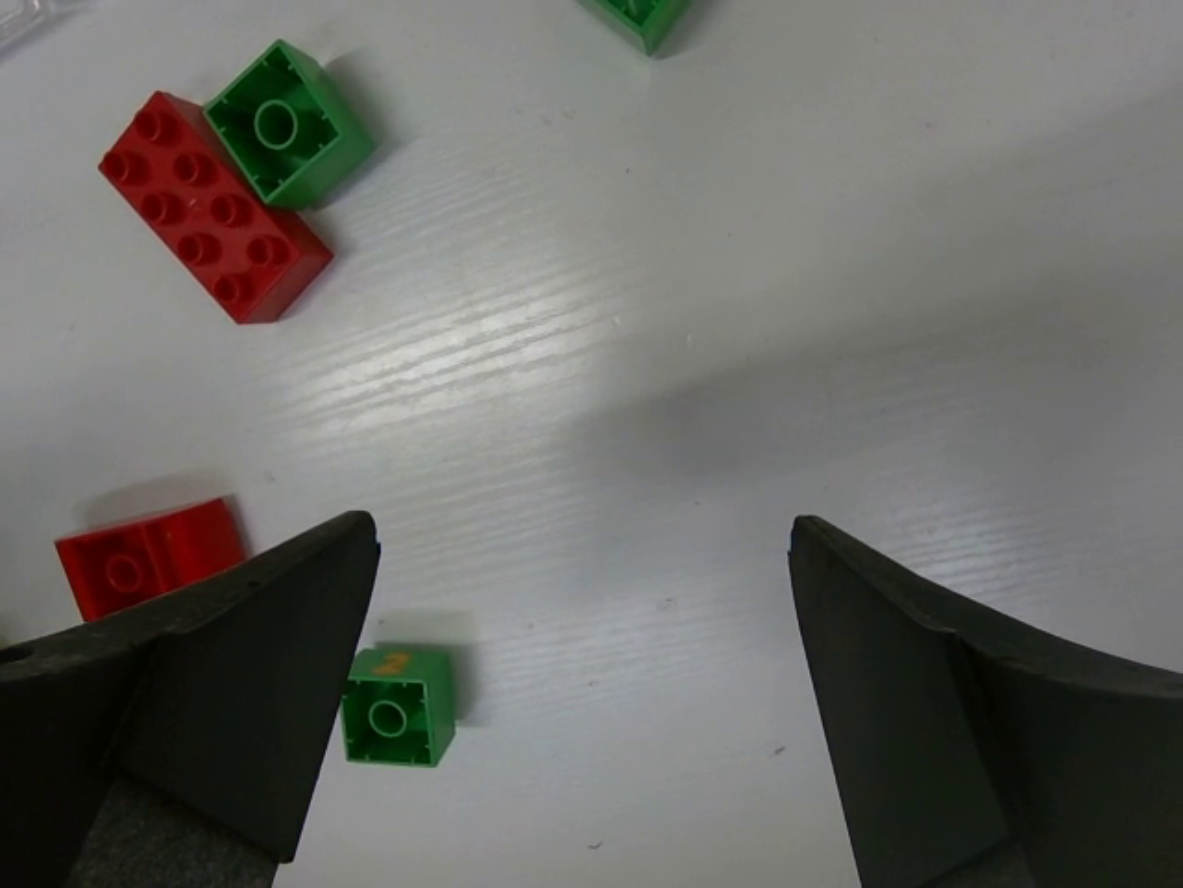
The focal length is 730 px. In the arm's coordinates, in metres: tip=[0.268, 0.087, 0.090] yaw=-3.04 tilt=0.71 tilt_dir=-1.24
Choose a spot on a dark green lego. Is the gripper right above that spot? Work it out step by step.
Dark green lego: at (651, 32)
Spot straight below the gripper: (639, 456)
Offset right in the image ≈ 0.005 m
Offset up in the image ≈ 0.116 m
Image right, in the arm's axes = (cos(yaw), sin(yaw)) = (cos(-3.04), sin(-3.04)) = (-0.995, -0.101)
Image up, in the arm's axes = (-sin(yaw), cos(yaw)) = (0.101, -0.995)
Move = offset right · image right + offset up · image up = 0.005 · (-0.995, -0.101) + 0.116 · (0.101, -0.995) = (0.007, -0.116) m
Goal = tip + move = (0.268, 0.087) + (0.007, -0.116) = (0.275, -0.029) m
Length of the move = √(0.007² + (-0.116)²) = 0.116 m
Lined up (within 0.02 m)? 0.116 ≥ 0.02, so no
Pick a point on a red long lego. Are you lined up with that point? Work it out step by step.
Red long lego: at (252, 254)
Spot straight below the gripper: (639, 456)
Offset right in the image ≈ -0.111 m
Offset up in the image ≈ 0.061 m
Image right, in the arm's axes = (cos(yaw), sin(yaw)) = (cos(-3.04), sin(-3.04)) = (-0.995, -0.101)
Image up, in the arm's axes = (-sin(yaw), cos(yaw)) = (0.101, -0.995)
Move = offset right · image right + offset up · image up = -0.111 · (-0.995, -0.101) + 0.061 · (0.101, -0.995) = (0.117, -0.049) m
Goal = tip + move = (0.268, 0.087) + (0.117, -0.049) = (0.385, 0.038) m
Length of the move = √(0.117² + (-0.049)²) = 0.127 m
Lined up (within 0.02 m)? 0.127 ≥ 0.02, so no
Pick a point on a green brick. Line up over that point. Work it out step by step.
Green brick: at (285, 124)
Spot straight below the gripper: (639, 456)
Offset right in the image ≈ -0.102 m
Offset up in the image ≈ 0.098 m
Image right, in the arm's axes = (cos(yaw), sin(yaw)) = (cos(-3.04), sin(-3.04)) = (-0.995, -0.101)
Image up, in the arm's axes = (-sin(yaw), cos(yaw)) = (0.101, -0.995)
Move = offset right · image right + offset up · image up = -0.102 · (-0.995, -0.101) + 0.098 · (0.101, -0.995) = (0.111, -0.087) m
Goal = tip + move = (0.268, 0.087) + (0.111, -0.087) = (0.379, 0.000) m
Length of the move = √(0.111² + (-0.087)²) = 0.141 m
Lined up to begin with (within 0.02 m)? 0.141 ≥ 0.02, so no
